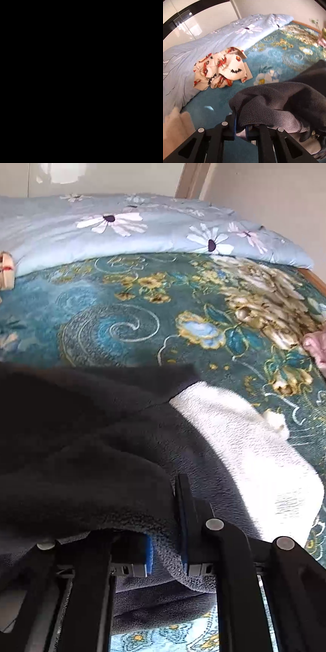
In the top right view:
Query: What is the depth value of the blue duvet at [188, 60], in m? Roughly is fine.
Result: 0.48 m.
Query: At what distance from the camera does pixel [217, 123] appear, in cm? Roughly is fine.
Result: 23 cm.
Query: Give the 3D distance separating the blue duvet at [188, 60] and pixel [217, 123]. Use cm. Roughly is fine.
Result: 54 cm.
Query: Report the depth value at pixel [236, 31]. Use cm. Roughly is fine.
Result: 56 cm.
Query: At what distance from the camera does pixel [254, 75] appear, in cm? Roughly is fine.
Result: 30 cm.
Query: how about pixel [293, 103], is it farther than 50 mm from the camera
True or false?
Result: True.
